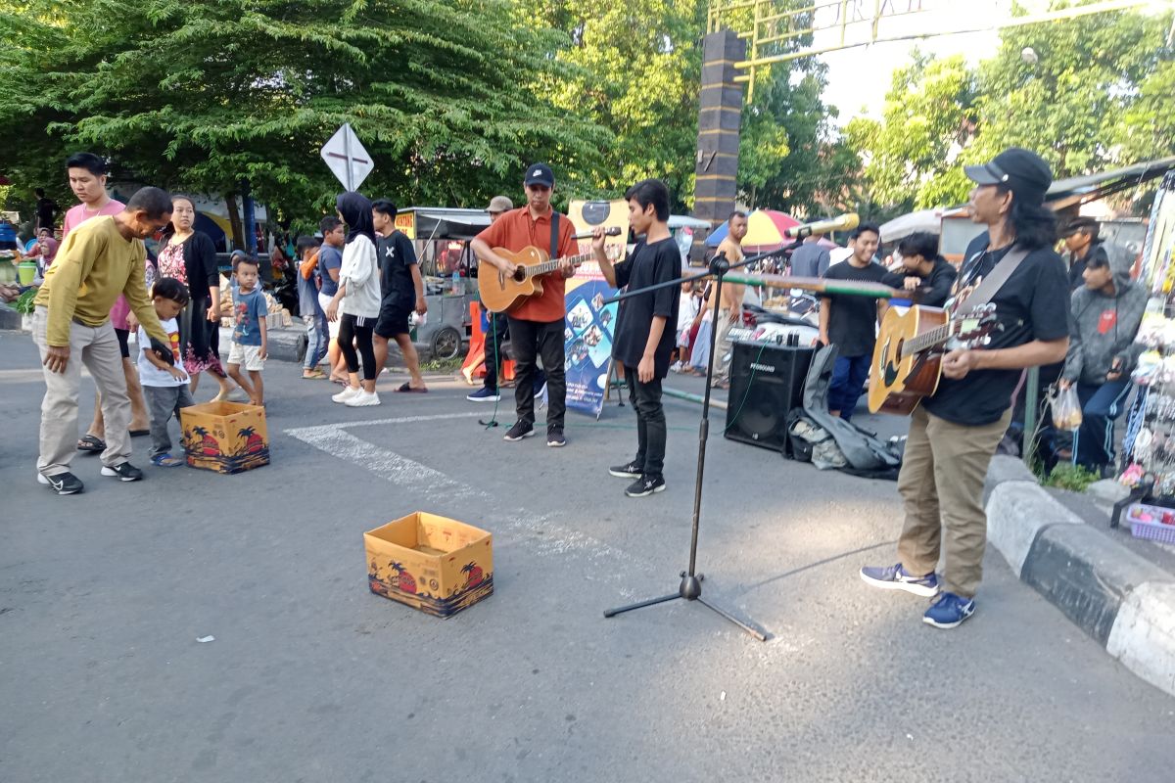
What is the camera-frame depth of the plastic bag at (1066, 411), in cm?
528.5
